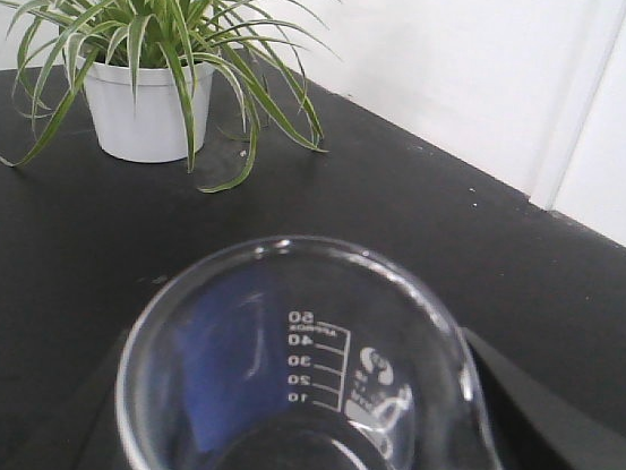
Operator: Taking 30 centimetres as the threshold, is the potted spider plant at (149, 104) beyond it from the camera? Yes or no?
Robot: yes
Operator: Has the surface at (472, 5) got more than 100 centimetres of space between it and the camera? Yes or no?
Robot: no
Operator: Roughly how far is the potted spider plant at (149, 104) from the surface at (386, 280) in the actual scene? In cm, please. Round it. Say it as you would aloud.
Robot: sixty-two centimetres
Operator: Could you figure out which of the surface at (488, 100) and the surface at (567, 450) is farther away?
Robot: the surface at (488, 100)
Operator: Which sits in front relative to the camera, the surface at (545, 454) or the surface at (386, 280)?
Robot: the surface at (545, 454)
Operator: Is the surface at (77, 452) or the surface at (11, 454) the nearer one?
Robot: the surface at (77, 452)
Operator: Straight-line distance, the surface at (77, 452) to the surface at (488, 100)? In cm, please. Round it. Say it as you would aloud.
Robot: seventy-eight centimetres
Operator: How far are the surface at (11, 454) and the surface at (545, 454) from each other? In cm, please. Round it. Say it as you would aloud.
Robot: forty centimetres
